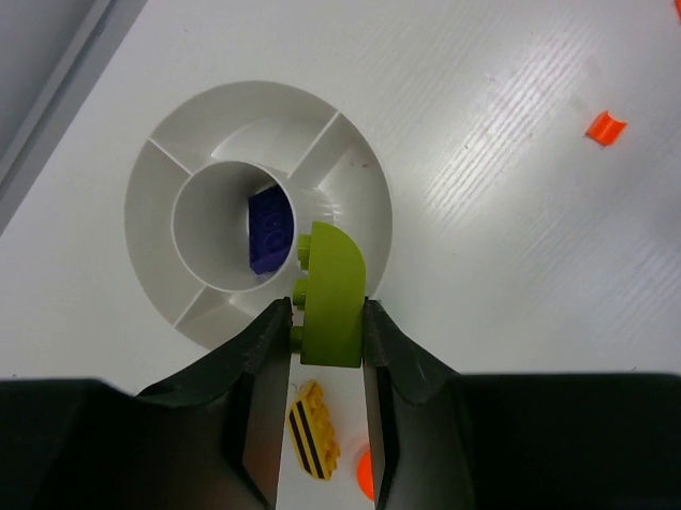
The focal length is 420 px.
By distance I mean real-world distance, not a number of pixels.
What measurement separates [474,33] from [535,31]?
39 millimetres

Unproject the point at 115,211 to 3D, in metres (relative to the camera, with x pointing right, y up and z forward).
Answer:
(-0.180, 0.035, 0.335)

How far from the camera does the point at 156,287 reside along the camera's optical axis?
0.243 metres

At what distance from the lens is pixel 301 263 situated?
14.5 centimetres

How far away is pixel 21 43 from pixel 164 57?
0.366 feet

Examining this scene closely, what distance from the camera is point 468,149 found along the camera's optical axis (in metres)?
0.289

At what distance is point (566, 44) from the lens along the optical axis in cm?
27.3

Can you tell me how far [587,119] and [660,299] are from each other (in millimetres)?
131

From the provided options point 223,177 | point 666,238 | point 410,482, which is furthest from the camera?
point 666,238

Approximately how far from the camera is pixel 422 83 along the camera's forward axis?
0.290 metres

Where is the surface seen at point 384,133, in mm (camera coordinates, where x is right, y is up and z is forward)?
(31, 86, 297)

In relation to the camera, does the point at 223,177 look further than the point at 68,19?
No

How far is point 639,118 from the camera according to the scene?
270mm

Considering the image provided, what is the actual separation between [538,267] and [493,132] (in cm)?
9.8

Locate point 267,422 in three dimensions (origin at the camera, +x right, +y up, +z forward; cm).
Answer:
(-1.8, -4.1, 10.1)

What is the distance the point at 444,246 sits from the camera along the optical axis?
0.298 m

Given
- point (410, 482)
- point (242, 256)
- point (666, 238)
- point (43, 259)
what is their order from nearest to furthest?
point (410, 482) → point (242, 256) → point (666, 238) → point (43, 259)

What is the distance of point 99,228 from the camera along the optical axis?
0.339 m

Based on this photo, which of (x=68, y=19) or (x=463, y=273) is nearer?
(x=463, y=273)

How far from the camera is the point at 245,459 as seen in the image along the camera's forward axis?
0.261 ft

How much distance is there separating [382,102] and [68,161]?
25.4 centimetres

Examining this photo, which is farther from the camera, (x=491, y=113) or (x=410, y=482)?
(x=491, y=113)

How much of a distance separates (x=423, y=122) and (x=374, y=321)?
0.214 m
